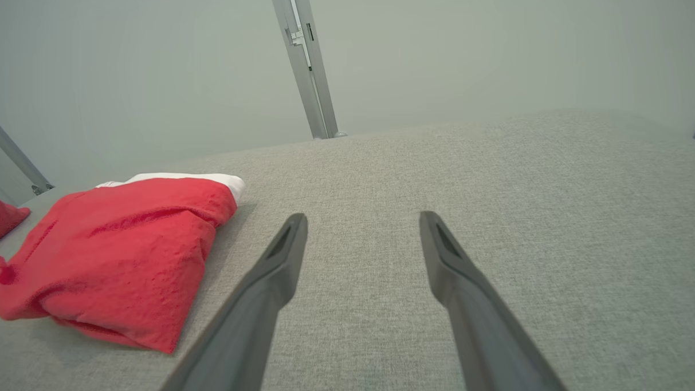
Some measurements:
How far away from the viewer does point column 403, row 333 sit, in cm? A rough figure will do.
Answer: 17 cm.
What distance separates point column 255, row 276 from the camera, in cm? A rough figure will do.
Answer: 8 cm.
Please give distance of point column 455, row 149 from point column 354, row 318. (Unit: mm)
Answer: 234 mm.
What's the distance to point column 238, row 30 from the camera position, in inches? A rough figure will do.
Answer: 25 in.
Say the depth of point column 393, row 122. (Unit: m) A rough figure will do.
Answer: 0.74 m.
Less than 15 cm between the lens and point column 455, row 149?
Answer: Nope.
